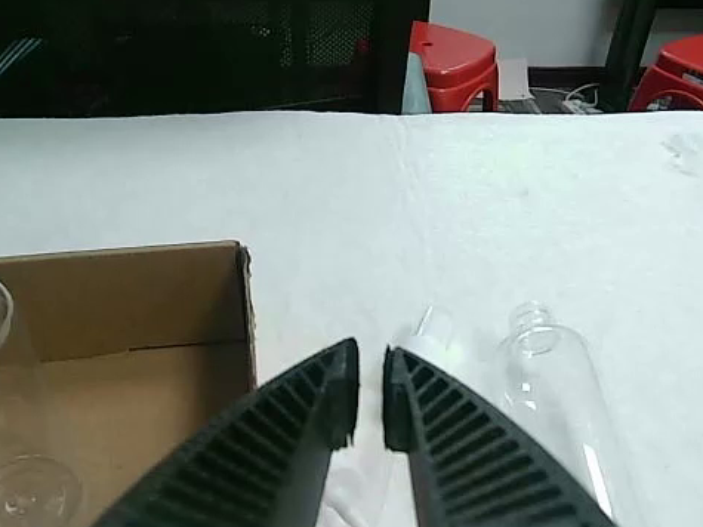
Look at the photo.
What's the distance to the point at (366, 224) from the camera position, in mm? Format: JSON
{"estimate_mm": 363}
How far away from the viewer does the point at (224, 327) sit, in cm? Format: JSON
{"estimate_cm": 28.0}
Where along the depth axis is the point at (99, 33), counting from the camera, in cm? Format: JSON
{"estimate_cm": 56.4}
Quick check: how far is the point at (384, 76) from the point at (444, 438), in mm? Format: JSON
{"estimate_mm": 549}
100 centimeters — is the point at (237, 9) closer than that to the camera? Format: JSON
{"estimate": true}
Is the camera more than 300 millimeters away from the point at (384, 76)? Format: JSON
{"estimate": true}
